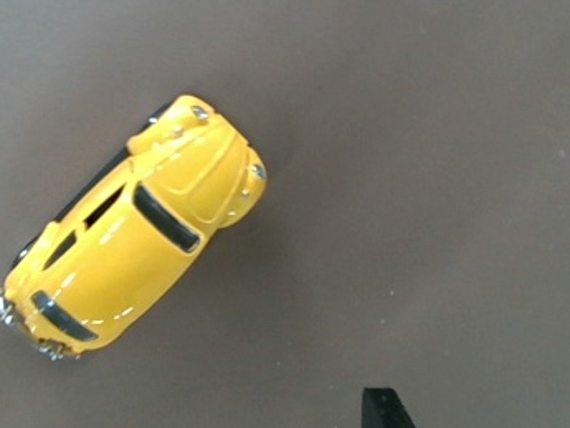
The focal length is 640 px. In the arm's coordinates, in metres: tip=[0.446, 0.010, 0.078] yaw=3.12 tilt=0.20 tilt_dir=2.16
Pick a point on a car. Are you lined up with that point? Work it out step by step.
Car: pixel (131, 235)
Going straight down, the gripper lands at: (164, 291)
Error right in the image ≈ -0.010 m
Error up in the image ≈ 0.023 m
Image right, in the arm's axes = (cos(yaw), sin(yaw)) = (cos(3.12), sin(3.12)) = (-1.000, 0.022)
Image up, in the arm's axes = (-sin(yaw), cos(yaw)) = (-0.022, -1.000)
Move = error right · image right + error up · image up = -0.010 · (-1.000, 0.022) + 0.023 · (-0.022, -1.000) = (0.009, -0.023) m
New position = tip + move = (0.446, 0.010) + (0.009, -0.023) = (0.455, -0.013) m
Length of the move = √(0.009² + (-0.023)²) = 0.025 m
Lined up (within 0.02 m)? 0.025 ≥ 0.02, so no
